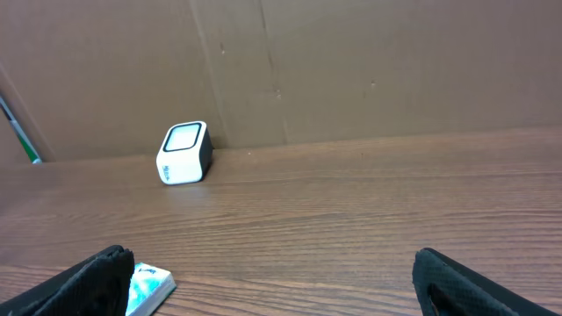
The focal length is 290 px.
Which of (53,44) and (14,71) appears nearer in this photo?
(53,44)

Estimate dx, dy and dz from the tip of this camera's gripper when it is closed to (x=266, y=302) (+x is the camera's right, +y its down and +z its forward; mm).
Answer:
(-12, 116, 199)

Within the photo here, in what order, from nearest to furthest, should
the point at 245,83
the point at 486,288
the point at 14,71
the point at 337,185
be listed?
the point at 486,288 < the point at 337,185 < the point at 245,83 < the point at 14,71

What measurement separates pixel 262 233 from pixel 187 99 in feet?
1.382

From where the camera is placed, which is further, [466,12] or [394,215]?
[466,12]

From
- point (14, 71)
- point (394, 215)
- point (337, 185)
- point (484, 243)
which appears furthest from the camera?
point (14, 71)

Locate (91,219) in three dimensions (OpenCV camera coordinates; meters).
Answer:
(-0.336, 0.114, 0.507)

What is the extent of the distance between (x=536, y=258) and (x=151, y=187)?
60.2 cm

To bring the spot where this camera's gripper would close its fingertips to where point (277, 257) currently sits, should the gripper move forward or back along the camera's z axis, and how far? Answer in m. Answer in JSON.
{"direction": "forward", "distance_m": 0.252}

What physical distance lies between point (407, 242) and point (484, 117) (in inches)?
14.75

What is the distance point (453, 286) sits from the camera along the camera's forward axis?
7.6 centimetres

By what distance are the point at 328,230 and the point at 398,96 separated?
33.8cm

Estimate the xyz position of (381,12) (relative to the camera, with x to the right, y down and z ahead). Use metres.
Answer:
(0.184, -0.258, 0.507)

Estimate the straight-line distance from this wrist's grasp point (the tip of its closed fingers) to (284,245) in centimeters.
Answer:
28.0

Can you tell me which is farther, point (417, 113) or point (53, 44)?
point (53, 44)

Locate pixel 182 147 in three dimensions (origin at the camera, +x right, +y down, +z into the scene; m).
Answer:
(-0.192, -0.017, 0.566)

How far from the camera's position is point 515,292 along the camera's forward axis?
25.7 centimetres

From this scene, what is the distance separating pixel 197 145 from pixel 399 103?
414 mm

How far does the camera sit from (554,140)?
18.85 inches

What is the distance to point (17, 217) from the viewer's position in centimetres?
56.6

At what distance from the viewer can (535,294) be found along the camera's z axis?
0.253 meters

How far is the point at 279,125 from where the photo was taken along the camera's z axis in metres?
0.653

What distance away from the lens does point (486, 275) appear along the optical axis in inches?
10.91

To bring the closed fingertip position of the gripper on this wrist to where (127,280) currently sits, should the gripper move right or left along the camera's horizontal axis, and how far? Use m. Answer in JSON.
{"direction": "left", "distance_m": 0.047}

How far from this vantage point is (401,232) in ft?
1.144

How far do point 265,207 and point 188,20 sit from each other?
425 mm

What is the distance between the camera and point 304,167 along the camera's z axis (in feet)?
1.793
